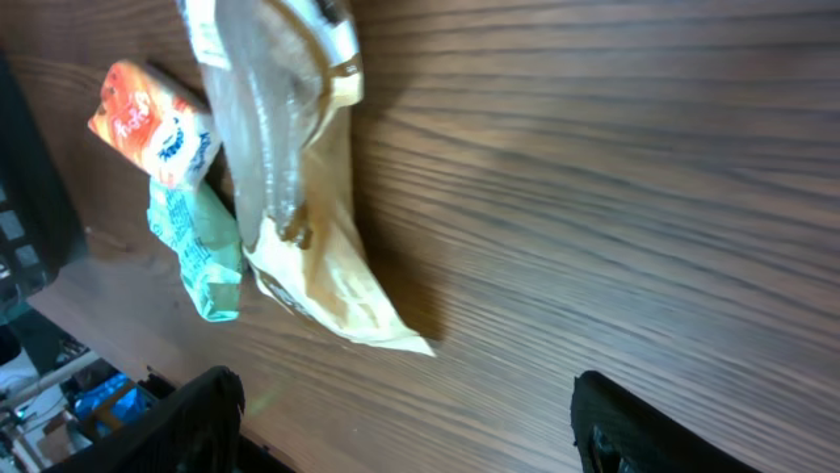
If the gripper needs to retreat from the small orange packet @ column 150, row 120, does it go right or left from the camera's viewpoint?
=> Right.
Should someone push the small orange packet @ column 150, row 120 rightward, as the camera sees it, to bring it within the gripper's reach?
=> Yes.
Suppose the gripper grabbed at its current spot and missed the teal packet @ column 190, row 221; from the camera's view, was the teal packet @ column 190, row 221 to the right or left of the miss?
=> Left.
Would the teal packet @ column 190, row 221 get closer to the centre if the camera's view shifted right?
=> No.
